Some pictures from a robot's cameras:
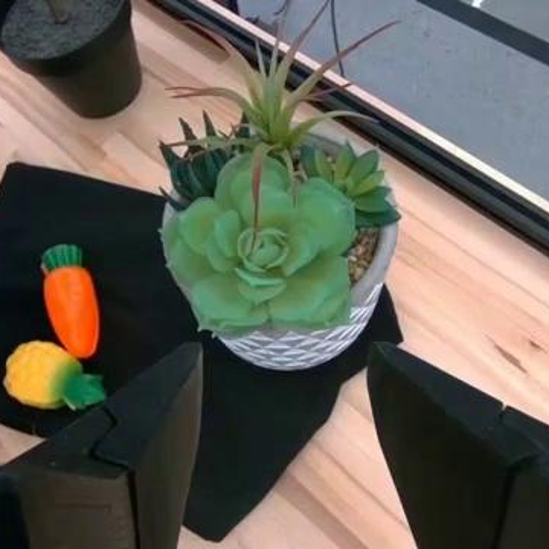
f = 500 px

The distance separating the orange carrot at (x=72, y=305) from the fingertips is 310 mm.
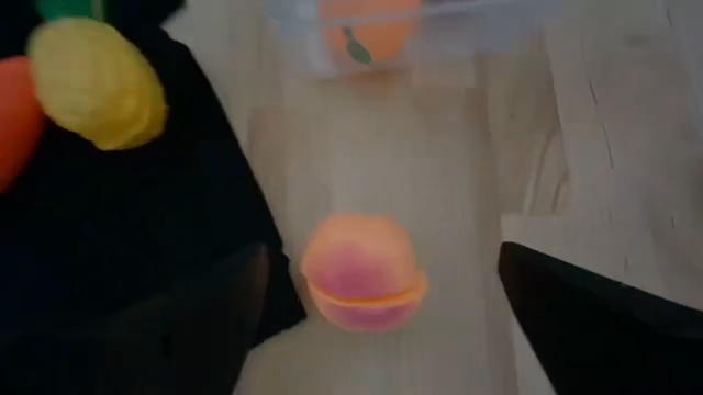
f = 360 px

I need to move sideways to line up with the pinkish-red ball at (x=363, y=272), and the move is 6 mm to the left.
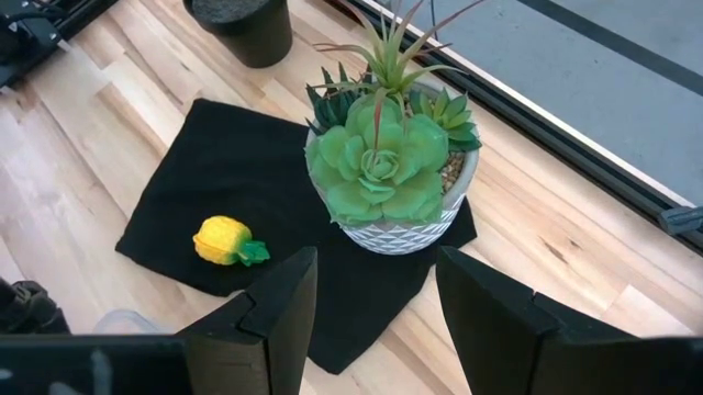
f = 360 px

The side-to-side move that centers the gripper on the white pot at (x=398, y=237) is 30 mm to the right.
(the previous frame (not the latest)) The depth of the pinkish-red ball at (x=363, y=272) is 151 mm.
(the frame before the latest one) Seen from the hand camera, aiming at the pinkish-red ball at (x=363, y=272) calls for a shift down.
